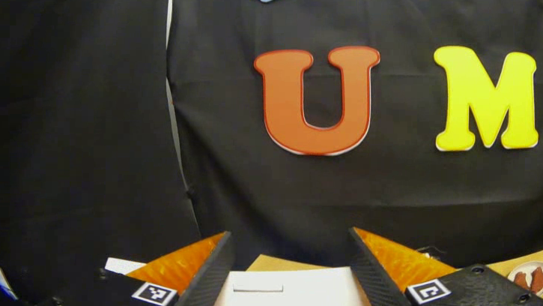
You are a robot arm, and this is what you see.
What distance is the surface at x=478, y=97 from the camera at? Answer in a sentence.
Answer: The surface at x=478, y=97 has a depth from the camera of 0.408 m.
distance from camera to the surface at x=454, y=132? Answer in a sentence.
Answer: From the lens, the surface at x=454, y=132 is about 0.456 m away.
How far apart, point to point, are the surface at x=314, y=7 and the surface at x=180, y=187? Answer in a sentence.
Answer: Between the surface at x=314, y=7 and the surface at x=180, y=187, the distance is 0.726 m.
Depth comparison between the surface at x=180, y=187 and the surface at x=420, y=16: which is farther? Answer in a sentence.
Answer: Checking the surface at x=180, y=187 against the surface at x=420, y=16, the farther from the camera turns out to be the surface at x=180, y=187.
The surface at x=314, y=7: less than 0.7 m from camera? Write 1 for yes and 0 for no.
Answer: 1
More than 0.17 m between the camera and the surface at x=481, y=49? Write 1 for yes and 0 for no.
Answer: 1
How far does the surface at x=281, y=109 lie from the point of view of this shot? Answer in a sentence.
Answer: From where the picture was taken, the surface at x=281, y=109 is about 0.594 m away.
